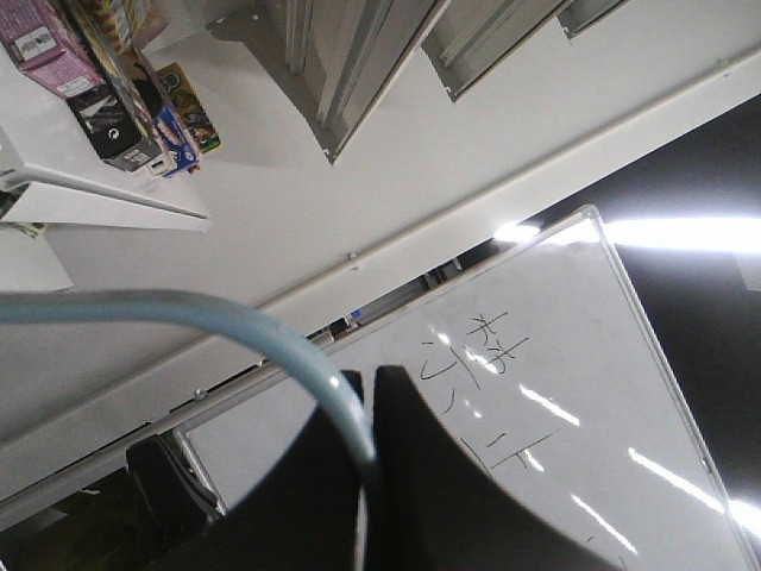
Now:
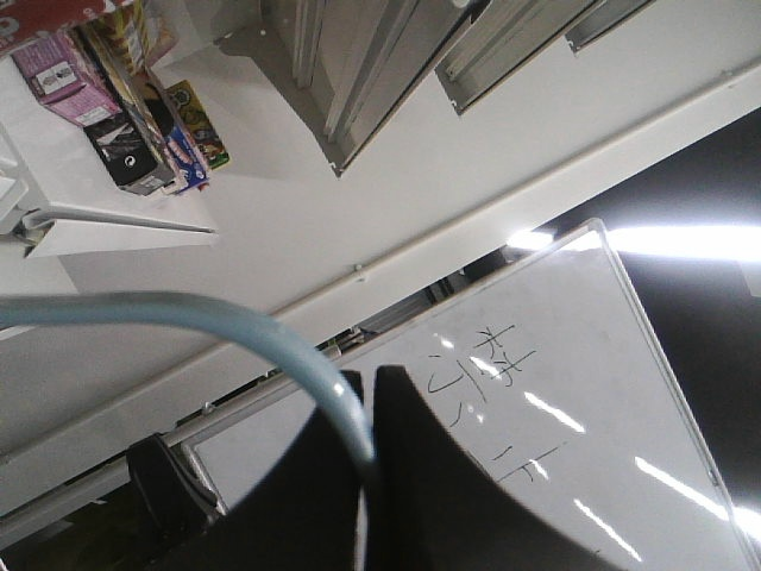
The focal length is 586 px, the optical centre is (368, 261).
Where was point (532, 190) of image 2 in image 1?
[526, 179]
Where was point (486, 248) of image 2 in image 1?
[481, 236]
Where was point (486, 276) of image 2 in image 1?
[480, 263]
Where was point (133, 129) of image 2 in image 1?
[117, 101]
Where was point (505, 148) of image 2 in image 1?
[500, 136]
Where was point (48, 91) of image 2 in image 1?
[27, 56]
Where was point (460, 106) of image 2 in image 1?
[454, 92]
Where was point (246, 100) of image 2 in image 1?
[239, 87]
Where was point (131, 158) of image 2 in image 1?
[114, 131]
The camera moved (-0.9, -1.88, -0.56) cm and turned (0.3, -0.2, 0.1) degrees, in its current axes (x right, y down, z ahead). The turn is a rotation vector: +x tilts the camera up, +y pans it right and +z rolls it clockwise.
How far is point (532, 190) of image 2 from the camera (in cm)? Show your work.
Match in image 1: (526, 179)
Lens distortion: small
With the camera's turn undone = (526, 179) rotated by (-0.3, 0.2, -0.1) degrees = (528, 182)
Parallax in y = 182 - 190 = -8 px, too small to triangulate
Estimated depth ~ 139.1 cm
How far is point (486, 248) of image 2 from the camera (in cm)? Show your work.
Match in image 1: (481, 236)
Lens distortion: small
With the camera's turn undone = (481, 236) rotated by (-0.3, 0.2, -0.1) degrees = (483, 239)
Parallax in y = 239 - 248 = -9 px, too small to triangulate
Estimated depth ~ 139.1 cm
